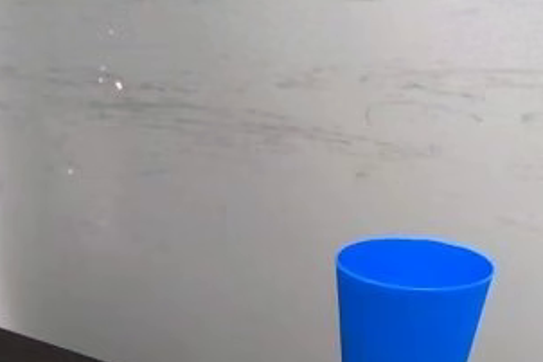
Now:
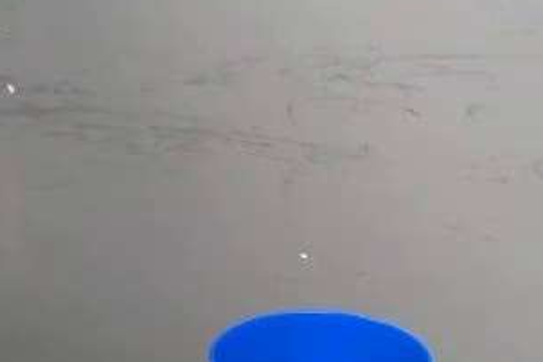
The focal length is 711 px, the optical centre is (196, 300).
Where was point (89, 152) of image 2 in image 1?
[184, 143]
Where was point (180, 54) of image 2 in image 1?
[274, 61]
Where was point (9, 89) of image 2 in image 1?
[117, 85]
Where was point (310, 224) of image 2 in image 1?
[378, 213]
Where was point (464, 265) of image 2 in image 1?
[514, 253]
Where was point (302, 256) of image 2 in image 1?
hidden
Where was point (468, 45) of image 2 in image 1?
[527, 62]
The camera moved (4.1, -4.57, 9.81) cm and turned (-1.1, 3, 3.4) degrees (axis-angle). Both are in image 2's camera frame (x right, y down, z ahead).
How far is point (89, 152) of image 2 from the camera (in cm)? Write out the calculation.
Match in image 1: (184, 143)
Lens distortion: small
Without the rotation = (184, 143) rotated by (1.1, -3, -3.4) degrees = (137, 130)
Disparity in x = 137 - 89 = 48 px
Pixels from centre = 137 - 196 = -59 px
Depth = (focal length * move right - pixels from centre * move ahead) / disparity = (711 * 4.1 - (-59) * 9.81) / 48 = (2915.1 - (-578.79)) / 48 = 3493.89 / 48 = 72.8 cm
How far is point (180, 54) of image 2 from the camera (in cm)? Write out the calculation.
Match in image 1: (274, 61)
Lens distortion: small
Without the rotation = (274, 61) rotated by (1.1, -3, -3.4) degrees = (222, 44)
Disparity in x = 222 - 180 = 42 px
Pixels from centre = 222 - 196 = 26 px
Depth = (focal length * move right - pixels from centre * move ahead) / disparity = (711 * 4.1 - 26 * 9.81) / 42 = (2915.1 - 255.06) / 42 = 2660.04 / 42 = 63.3 cm
